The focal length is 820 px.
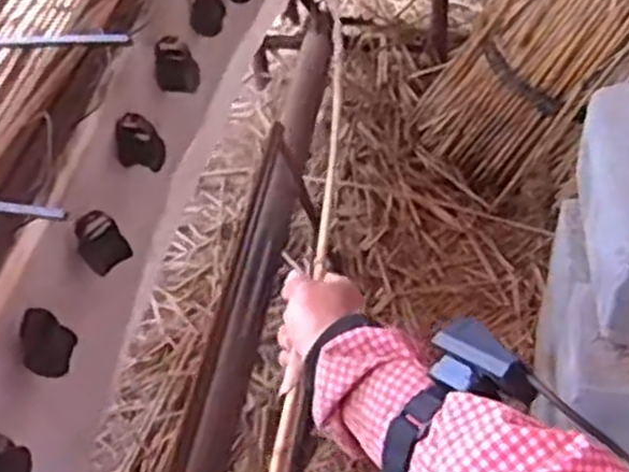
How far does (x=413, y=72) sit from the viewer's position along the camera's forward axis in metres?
2.135

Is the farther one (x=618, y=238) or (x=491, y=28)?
(x=491, y=28)

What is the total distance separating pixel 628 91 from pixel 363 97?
1018 millimetres

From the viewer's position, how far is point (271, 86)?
2.262 meters

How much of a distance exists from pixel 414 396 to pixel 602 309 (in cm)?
73.9

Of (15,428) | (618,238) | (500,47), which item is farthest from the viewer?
(500,47)

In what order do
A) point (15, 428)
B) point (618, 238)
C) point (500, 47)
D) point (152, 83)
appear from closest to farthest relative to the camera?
point (15, 428) < point (618, 238) < point (152, 83) < point (500, 47)

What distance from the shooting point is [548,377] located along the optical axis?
1.370 m

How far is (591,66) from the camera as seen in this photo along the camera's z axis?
1.587 m

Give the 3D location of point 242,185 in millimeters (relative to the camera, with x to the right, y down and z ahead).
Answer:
(-172, -119, 2071)

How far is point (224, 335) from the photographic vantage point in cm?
130.2

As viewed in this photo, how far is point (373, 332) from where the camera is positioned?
20.72 inches

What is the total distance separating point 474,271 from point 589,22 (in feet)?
1.877

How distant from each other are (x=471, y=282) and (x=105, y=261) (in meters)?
0.971

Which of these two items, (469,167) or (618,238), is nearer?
(618,238)

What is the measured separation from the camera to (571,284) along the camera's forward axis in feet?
4.165

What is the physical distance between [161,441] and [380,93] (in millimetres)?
1107

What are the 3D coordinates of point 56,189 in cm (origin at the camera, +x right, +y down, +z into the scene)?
(-28.0, -4.7, 94.3)

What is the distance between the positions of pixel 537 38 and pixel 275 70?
2.572ft

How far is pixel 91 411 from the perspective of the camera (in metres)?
1.049

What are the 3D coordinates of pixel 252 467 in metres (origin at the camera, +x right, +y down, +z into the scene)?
(-0.112, 0.416, 1.455)

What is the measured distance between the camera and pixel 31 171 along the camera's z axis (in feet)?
2.954
